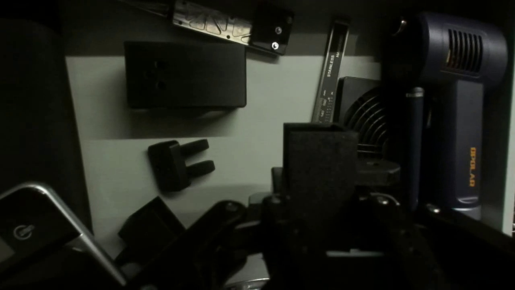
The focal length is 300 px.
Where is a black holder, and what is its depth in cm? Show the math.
Pixel: (169, 153)
Endpoints: (175, 140), (188, 186)
Size in the image = sqrt((188 - 175)**2 + (186 - 140)**2) = 48 px
Physical size ~ 3.9 cm
Depth = focal length * physical size / size in the image = 300 * 3.9 / 48 = 24.4 cm
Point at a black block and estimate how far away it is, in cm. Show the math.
Pixel: (183, 75)
Endpoints: (126, 75), (245, 76)
Size in the image = sqrt((245 - 126)**2 + (76 - 75)**2) = 119 px
Physical size ~ 8.3 cm
Depth = focal length * physical size / size in the image = 300 * 8.3 / 119 = 20.9 cm
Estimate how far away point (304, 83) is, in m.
0.271
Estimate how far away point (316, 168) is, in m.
0.145
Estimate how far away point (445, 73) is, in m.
0.237
